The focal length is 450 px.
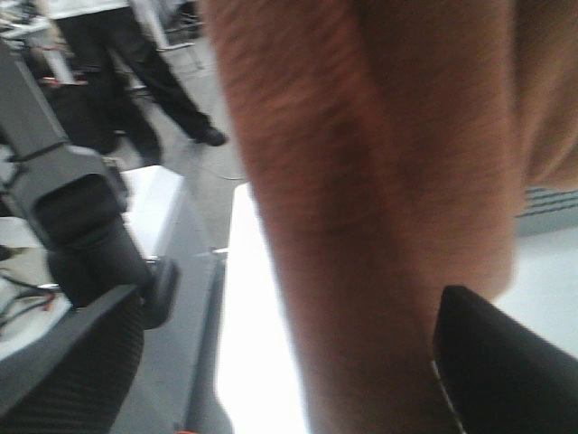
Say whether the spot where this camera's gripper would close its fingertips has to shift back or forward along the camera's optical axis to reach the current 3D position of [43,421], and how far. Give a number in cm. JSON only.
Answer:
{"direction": "back", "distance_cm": 4.6}

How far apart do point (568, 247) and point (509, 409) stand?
48.6cm

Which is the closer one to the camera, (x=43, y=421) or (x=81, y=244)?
(x=43, y=421)

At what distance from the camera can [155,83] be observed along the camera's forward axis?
268.9cm

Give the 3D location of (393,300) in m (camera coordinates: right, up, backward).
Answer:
(0.024, -0.023, -0.103)

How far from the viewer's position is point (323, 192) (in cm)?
9.8

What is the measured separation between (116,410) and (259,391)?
13.96 inches

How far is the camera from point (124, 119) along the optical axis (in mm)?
2860

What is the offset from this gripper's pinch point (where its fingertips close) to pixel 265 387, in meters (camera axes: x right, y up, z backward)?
(-0.023, -0.147, -0.315)

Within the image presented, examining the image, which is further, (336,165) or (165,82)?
(165,82)

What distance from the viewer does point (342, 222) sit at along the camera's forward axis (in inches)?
3.91

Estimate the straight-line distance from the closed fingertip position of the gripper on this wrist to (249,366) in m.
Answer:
0.368

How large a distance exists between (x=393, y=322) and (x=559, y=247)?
0.481m

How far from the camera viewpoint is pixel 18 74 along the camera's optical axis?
40.8cm

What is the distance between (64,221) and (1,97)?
0.129 m

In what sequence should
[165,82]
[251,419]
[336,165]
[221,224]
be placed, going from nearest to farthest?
[336,165]
[251,419]
[221,224]
[165,82]

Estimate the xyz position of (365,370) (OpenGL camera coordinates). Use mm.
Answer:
(18, -39, -106)

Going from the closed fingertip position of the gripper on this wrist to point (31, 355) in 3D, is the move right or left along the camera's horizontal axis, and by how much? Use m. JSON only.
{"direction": "left", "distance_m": 0.046}

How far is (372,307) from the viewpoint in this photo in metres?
0.103

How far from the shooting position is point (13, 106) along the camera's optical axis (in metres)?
0.414

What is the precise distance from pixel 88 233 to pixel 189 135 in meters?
2.492

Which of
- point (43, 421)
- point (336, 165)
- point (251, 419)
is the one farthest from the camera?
point (251, 419)

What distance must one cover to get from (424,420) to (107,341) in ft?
0.244

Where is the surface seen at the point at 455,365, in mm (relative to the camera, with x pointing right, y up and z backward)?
(40, -39, -109)

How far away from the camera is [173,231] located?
4.650 feet

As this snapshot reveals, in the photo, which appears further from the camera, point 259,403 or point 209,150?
point 209,150

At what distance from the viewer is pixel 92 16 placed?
8.193ft
